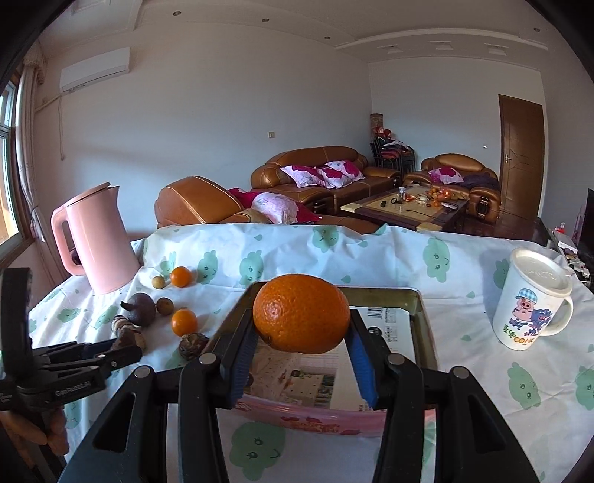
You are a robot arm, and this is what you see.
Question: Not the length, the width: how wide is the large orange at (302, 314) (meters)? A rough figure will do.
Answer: 0.04

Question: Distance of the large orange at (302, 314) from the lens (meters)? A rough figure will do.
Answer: 0.09

